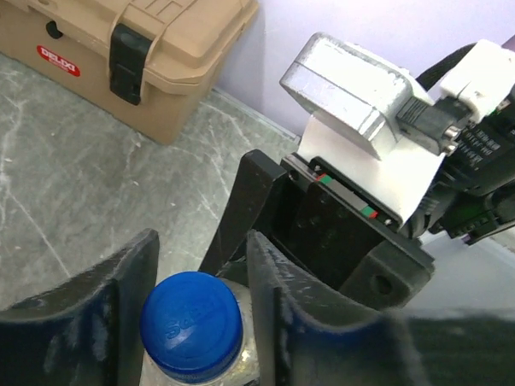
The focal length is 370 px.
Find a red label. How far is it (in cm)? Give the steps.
Pixel: (54, 58)
Endpoints: (37, 49), (79, 72)
Apparent size = sqrt((79 - 37)^2 + (72 - 49)^2) = 48 px
Actual size ≈ 7.6 cm
Distance from the camera = focal length * actual size / apparent size = 370 * 7.6 / 48 = 58.6 cm
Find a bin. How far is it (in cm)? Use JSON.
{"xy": [131, 43], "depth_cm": 44.9}
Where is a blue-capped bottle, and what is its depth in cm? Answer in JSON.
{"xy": [196, 324], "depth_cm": 10.4}
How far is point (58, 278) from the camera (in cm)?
47.9
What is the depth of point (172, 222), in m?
0.56
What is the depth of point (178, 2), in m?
0.48
